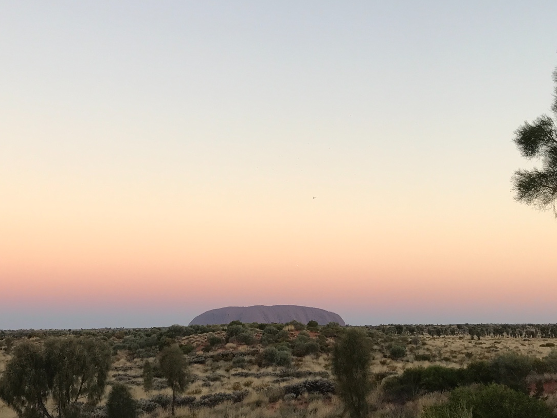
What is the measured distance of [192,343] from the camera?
58505 millimetres

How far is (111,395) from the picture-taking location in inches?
816

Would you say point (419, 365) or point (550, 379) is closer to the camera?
point (550, 379)

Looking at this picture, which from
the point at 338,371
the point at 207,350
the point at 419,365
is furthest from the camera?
the point at 207,350

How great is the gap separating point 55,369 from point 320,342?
36901 millimetres

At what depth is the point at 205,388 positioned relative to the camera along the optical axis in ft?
117

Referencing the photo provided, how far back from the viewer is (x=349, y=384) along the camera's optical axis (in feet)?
73.6

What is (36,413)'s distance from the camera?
62.9 feet

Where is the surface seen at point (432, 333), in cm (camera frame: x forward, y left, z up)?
(7607, -1735, -1431)

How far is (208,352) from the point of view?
52798 mm

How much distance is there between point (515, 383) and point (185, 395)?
52.7ft

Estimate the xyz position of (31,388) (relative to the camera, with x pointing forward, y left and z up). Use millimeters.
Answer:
(19010, 7428, -5410)

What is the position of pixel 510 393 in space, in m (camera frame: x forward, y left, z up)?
(13.78, -4.70, -3.78)

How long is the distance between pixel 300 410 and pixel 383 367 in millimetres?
13442

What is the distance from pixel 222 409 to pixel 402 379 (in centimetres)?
799

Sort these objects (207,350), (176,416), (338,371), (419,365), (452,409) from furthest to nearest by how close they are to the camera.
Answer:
(207,350), (419,365), (176,416), (338,371), (452,409)

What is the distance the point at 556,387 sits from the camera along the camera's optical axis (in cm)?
2582

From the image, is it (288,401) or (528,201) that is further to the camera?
(288,401)

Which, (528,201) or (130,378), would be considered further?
(130,378)

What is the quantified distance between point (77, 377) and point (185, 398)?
13.2 meters

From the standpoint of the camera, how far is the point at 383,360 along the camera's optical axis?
44061 mm

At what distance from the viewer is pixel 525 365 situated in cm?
2924

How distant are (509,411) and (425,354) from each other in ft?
109
